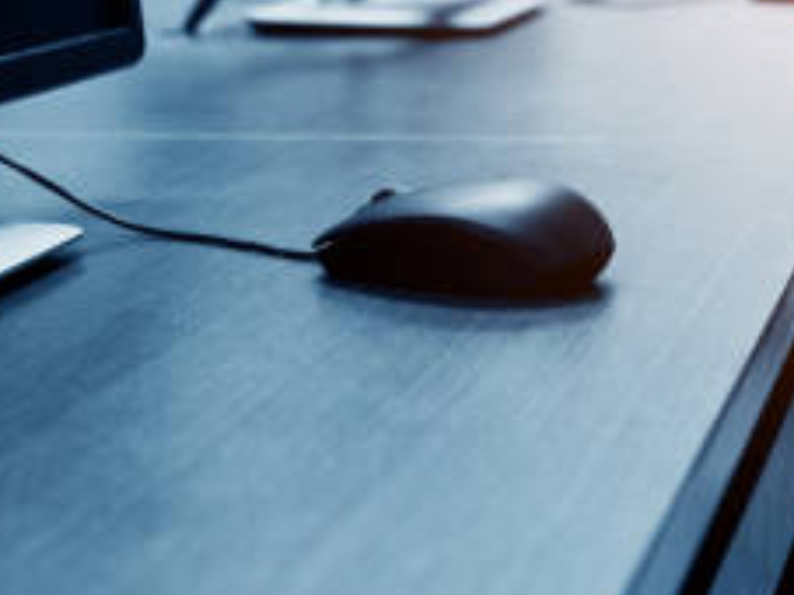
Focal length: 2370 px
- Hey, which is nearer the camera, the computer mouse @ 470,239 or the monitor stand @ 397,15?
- The computer mouse.
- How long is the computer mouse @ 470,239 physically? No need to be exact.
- About 110 millimeters.
